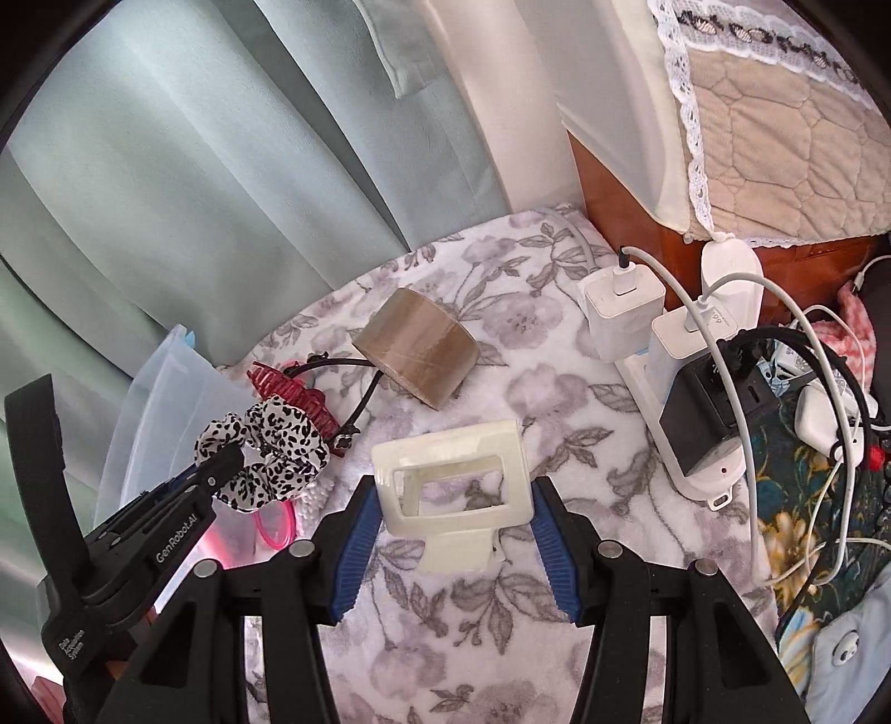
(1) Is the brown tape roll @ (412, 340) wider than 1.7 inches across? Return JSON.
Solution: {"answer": true}
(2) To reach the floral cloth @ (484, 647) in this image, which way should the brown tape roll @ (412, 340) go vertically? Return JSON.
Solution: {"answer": "down"}
